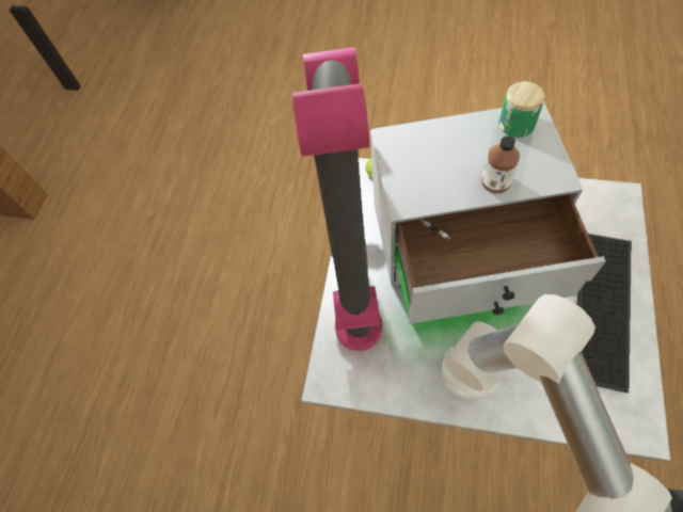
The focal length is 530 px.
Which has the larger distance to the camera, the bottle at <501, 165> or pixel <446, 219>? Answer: Pixel <446, 219>
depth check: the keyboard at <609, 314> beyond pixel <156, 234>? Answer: No
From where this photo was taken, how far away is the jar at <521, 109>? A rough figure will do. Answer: About 1.2 m
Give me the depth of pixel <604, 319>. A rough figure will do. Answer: About 1.4 m
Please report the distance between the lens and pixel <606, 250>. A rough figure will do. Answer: About 1.5 m
